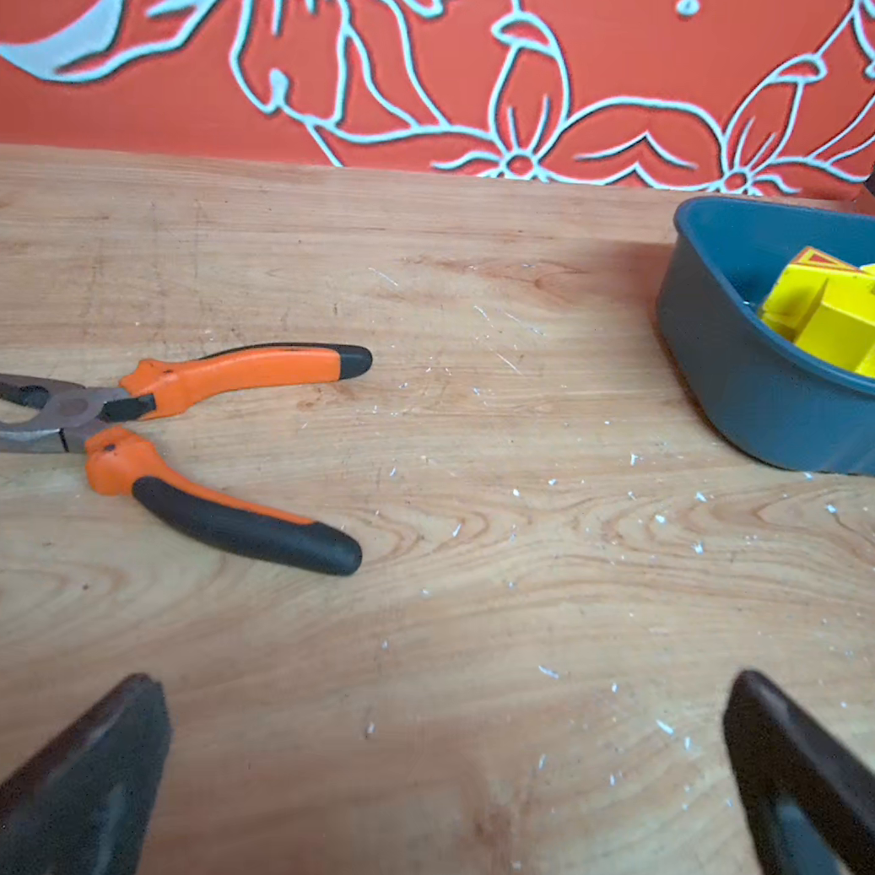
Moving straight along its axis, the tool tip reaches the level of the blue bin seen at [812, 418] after 0.15 metres.
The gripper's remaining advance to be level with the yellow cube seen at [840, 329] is 0.20 metres.
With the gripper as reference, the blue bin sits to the right.
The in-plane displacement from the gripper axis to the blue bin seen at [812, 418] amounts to 0.16 metres right and 0.04 metres down.
